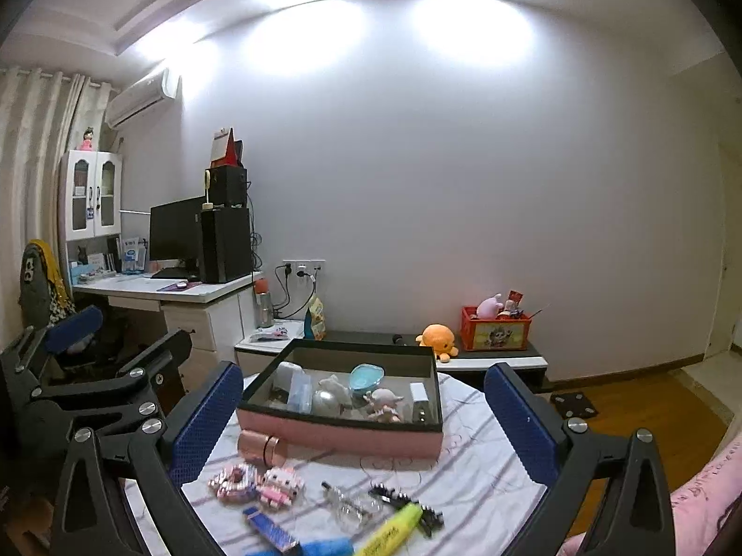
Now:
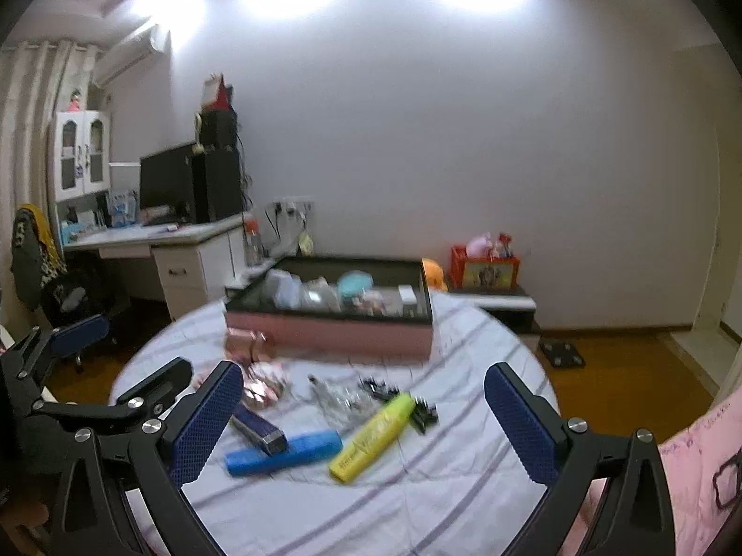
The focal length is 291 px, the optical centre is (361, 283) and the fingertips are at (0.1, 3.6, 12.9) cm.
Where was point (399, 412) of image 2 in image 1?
[407, 521]
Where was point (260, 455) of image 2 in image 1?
out of view
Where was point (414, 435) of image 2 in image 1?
[420, 539]
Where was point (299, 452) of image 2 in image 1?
out of view
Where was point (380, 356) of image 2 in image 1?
[390, 459]
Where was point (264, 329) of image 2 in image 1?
[276, 431]
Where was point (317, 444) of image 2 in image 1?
[330, 550]
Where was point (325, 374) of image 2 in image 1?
[337, 480]
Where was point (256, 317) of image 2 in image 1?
[267, 418]
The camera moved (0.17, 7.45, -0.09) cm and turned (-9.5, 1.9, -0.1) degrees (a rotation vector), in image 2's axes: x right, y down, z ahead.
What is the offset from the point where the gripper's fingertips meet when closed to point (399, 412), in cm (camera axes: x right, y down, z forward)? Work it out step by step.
Same point in image 1: (407, 521)
Lens distortion: too large to triangulate
Depth ≈ 23.6 cm
Right of the camera ≈ 3.3 cm
Down from the camera ≈ 11.4 cm
From the fingertips = (right, down, depth) - fingertips = (3.3, 11.4, 23.6) - (0.1, 3.6, 12.9) = (3.2, 7.8, 10.7) cm
Between the fingers? no
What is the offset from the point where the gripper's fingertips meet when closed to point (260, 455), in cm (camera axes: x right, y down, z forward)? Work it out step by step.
Same point in image 1: out of view, so can't triangulate
Depth ≈ 19.3 cm
Right of the camera ≈ -8.2 cm
Down from the camera ≈ 13.9 cm
From the fingertips = (right, down, depth) - fingertips = (-8.2, 13.9, 19.3) - (0.1, 3.6, 12.9) = (-8.3, 10.3, 6.4) cm
Between the fingers? no
